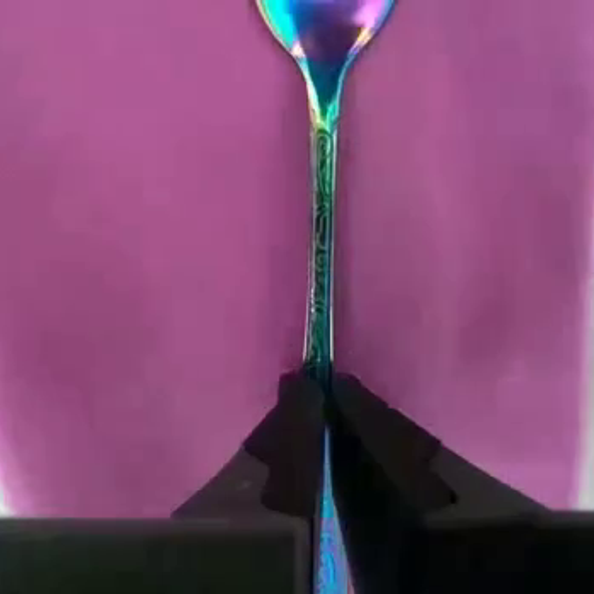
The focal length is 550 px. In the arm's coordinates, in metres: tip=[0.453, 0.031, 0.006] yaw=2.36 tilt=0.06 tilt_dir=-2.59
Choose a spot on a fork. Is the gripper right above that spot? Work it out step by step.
Fork: pixel (320, 256)
Going straight down, the gripper lands at: (326, 388)
Offset right in the picture ≈ -0.003 m
Offset up in the picture ≈ 0.028 m
Picture right, in the arm's axes = (cos(yaw), sin(yaw)) = (cos(2.36), sin(2.36)) = (-0.710, 0.704)
Picture up, in the arm's axes = (-sin(yaw), cos(yaw)) = (-0.704, -0.710)
Move = offset right × picture right + offset up × picture up = -0.003 × (-0.710, 0.704) + 0.028 × (-0.704, -0.710) = (-0.018, -0.022) m
Target = tip + move = (0.453, 0.031) + (-0.018, -0.022) = (0.435, 0.009) m
Distance to move = √((-0.018)² + (-0.022)²) = 0.028 m
Lined up (within 0.02 m)? 0.028 ≥ 0.02, so no
